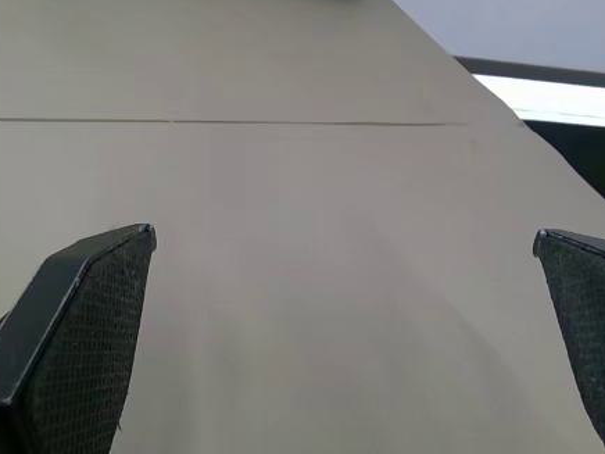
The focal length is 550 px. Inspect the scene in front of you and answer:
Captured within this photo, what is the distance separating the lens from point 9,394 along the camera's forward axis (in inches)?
2.15

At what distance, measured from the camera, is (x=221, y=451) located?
12.6 cm

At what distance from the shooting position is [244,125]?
10.77 inches

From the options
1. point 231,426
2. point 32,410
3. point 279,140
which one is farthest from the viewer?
point 279,140

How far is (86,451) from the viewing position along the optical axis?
0.226 feet

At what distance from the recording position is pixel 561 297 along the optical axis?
0.321 feet

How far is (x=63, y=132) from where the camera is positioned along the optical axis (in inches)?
9.14

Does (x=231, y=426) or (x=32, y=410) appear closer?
(x=32, y=410)

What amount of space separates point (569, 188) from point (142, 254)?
0.270m

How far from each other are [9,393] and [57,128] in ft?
0.669

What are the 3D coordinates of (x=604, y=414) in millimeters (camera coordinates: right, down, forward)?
(44, 27, 83)

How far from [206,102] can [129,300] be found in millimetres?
212

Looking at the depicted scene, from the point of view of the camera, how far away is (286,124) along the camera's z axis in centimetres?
28.5

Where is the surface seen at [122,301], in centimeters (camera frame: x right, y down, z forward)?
(-2.8, 1.2, 8.4)

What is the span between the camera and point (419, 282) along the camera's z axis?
7.92 inches

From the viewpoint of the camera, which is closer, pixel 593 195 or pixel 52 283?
pixel 52 283

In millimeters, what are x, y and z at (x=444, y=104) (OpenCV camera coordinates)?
(91, -79, 357)

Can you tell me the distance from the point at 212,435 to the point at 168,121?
170 mm

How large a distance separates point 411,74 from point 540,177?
128 mm

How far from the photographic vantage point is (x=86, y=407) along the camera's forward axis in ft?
0.226

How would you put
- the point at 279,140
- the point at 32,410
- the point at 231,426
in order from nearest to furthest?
the point at 32,410 → the point at 231,426 → the point at 279,140

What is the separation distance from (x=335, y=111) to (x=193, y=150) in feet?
0.324
